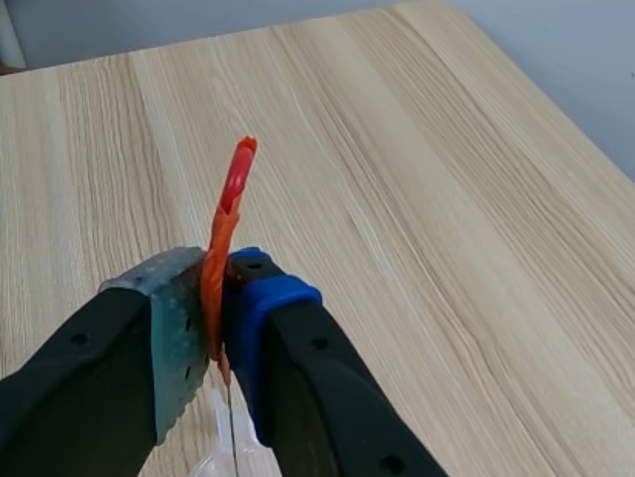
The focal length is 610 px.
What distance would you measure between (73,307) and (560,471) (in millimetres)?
353

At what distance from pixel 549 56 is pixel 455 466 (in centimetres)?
56.6

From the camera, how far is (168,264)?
11.6cm

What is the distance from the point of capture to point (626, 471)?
1.255ft

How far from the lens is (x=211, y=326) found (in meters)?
0.123

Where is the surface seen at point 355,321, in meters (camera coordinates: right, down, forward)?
(0.027, 0.061, 0.446)

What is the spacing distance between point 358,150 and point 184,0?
1.314 feet

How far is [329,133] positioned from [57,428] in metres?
0.528

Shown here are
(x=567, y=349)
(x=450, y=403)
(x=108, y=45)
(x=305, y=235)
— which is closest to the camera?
(x=450, y=403)

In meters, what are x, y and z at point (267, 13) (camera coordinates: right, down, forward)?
(-0.067, -0.296, 0.799)

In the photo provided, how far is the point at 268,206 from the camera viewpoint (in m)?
0.518

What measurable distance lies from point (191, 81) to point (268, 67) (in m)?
0.084

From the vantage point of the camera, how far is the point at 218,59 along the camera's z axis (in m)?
0.657

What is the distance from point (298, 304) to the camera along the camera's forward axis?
10.4cm

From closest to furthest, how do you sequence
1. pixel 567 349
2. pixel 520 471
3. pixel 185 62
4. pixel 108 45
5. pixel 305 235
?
pixel 520 471, pixel 567 349, pixel 305 235, pixel 185 62, pixel 108 45

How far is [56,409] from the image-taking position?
0.236 feet

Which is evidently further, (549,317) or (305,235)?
(305,235)

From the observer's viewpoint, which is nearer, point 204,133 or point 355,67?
point 204,133

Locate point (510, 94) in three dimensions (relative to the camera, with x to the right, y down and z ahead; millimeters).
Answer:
(197, -147, 635)

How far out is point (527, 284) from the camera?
1.560 feet

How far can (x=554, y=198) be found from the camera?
21.22 inches

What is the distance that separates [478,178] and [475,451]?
0.255 m

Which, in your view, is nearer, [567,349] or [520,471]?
[520,471]
